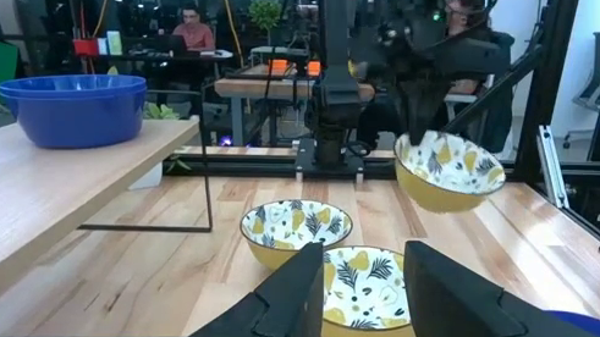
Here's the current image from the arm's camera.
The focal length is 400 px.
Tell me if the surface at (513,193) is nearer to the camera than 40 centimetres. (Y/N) N.
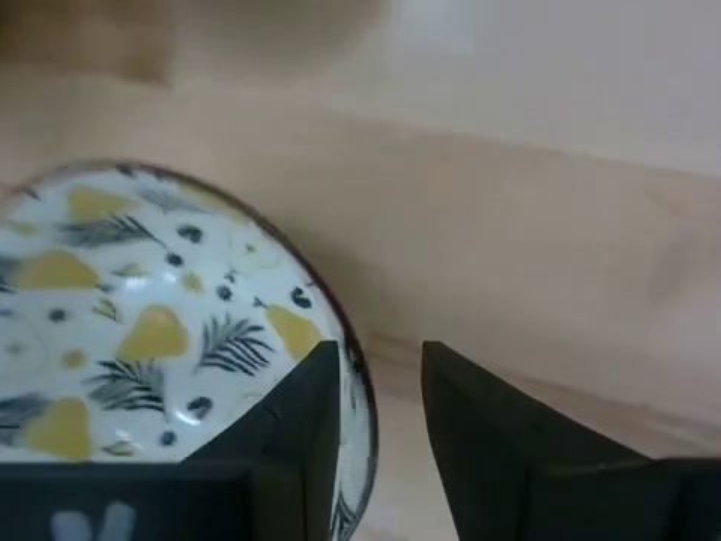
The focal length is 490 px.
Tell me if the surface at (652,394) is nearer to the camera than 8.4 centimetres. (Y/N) N.
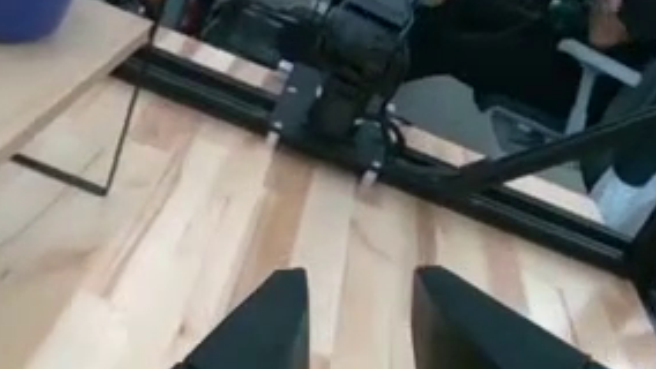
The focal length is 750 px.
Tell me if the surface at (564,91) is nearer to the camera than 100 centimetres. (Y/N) N.
